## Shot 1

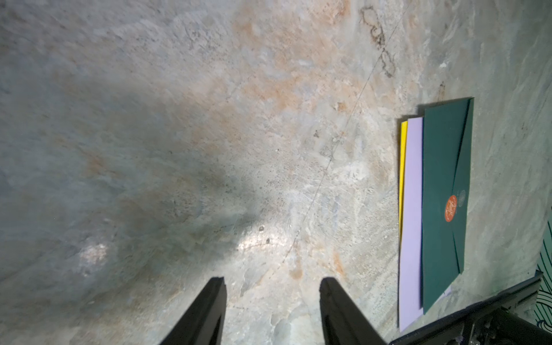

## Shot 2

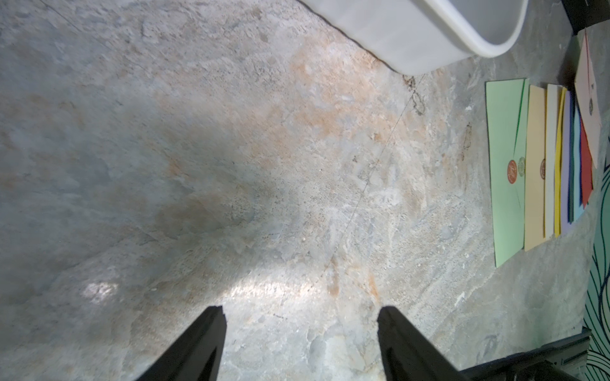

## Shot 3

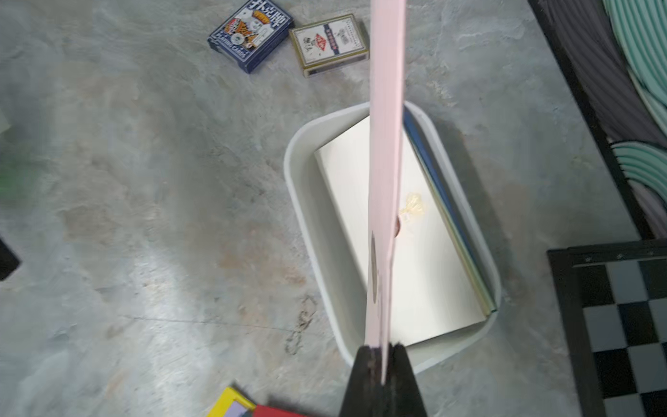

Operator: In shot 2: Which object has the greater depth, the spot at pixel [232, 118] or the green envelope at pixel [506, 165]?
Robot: green envelope at pixel [506, 165]
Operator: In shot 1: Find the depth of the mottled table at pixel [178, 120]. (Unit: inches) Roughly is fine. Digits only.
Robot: 4
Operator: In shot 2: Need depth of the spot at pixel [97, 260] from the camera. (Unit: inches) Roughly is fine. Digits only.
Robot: 4
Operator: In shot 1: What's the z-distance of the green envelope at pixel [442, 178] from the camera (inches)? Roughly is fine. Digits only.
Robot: 9
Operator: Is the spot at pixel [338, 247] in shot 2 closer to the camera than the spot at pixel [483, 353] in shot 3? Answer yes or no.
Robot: Yes
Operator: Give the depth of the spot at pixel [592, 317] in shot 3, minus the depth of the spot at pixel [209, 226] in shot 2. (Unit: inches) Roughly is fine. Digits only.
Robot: 8
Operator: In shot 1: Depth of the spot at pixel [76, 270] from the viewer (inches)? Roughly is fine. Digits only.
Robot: 4
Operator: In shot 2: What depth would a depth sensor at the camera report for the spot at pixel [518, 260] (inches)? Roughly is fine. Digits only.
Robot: 12
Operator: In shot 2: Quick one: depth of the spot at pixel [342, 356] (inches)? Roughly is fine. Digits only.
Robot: 7
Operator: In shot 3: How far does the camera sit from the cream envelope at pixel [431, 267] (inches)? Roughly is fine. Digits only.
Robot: 12
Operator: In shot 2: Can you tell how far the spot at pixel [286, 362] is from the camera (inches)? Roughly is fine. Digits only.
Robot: 6
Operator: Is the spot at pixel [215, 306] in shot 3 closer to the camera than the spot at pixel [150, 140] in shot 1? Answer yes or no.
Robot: No
